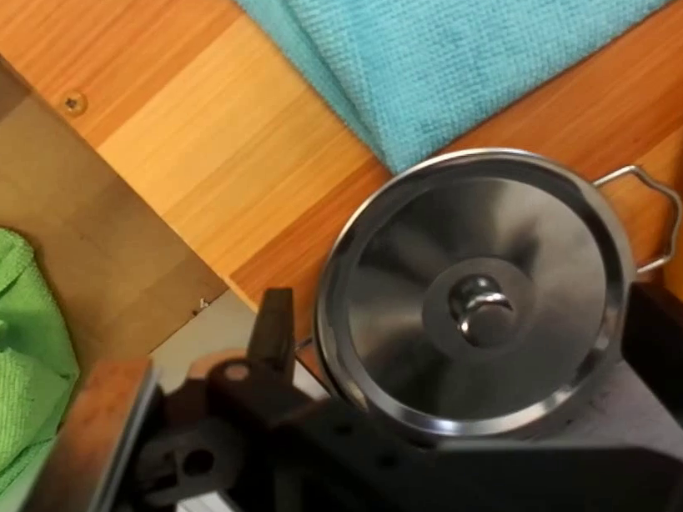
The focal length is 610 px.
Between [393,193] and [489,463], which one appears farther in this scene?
[393,193]

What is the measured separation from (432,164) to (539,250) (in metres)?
0.05

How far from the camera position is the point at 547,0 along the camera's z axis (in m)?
0.18

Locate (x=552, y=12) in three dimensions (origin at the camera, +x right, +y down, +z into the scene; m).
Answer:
(0.064, -0.074, 0.181)

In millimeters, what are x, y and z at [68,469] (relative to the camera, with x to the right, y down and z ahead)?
(-41, 32, 93)

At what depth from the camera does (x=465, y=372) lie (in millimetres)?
217

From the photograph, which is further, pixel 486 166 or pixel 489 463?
pixel 486 166

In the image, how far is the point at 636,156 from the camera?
21.7 centimetres

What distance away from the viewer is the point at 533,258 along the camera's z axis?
0.21 meters

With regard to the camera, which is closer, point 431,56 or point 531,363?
point 431,56

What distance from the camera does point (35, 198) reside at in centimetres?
29.6

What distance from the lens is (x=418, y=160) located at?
0.20m

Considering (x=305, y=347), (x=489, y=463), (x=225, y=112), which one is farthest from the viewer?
(x=305, y=347)

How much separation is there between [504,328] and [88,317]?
218 millimetres

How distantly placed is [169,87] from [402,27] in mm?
77

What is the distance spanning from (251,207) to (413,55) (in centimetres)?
7.5

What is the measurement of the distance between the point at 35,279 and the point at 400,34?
0.22 meters

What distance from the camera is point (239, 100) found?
0.663 ft

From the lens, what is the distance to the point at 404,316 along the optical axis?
0.703 ft

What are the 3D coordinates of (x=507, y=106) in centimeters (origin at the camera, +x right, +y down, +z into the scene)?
(5.7, -5.2, 20.8)

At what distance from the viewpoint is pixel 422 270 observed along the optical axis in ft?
0.69

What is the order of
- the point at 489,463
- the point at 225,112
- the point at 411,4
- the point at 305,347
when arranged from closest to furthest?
the point at 489,463, the point at 411,4, the point at 225,112, the point at 305,347
